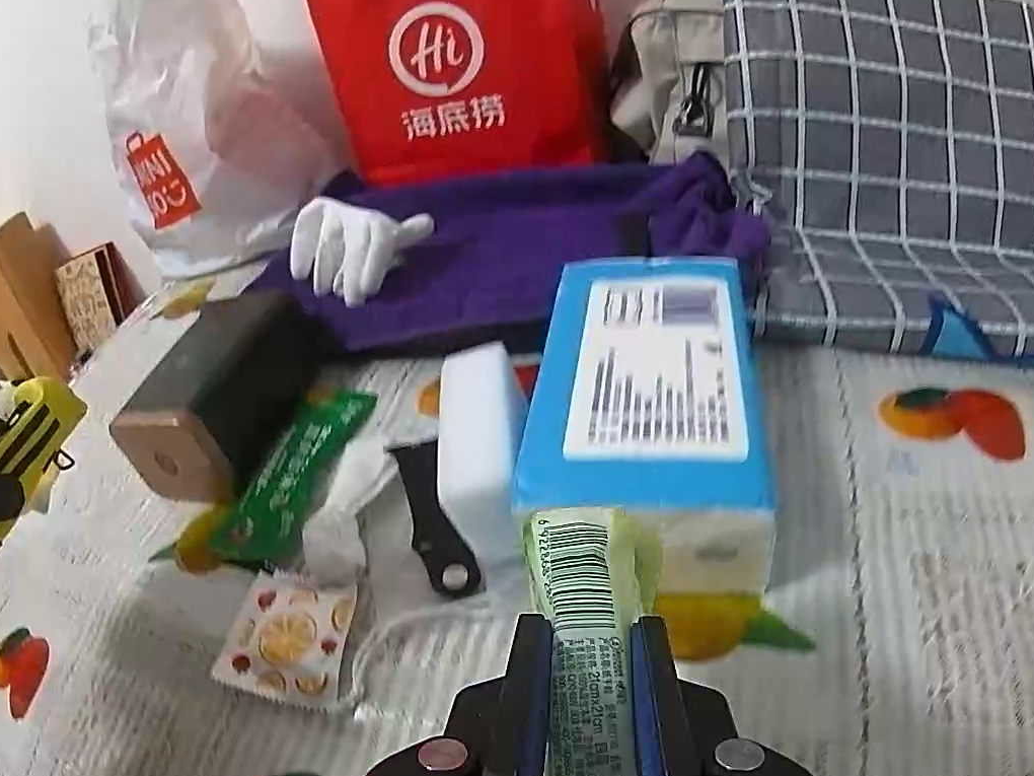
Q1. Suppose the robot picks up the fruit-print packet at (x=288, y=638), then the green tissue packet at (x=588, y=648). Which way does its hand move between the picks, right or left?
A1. Right.

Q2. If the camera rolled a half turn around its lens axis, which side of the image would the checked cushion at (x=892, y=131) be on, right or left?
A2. Left.

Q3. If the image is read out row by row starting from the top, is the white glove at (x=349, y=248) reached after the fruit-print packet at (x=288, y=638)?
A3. No.

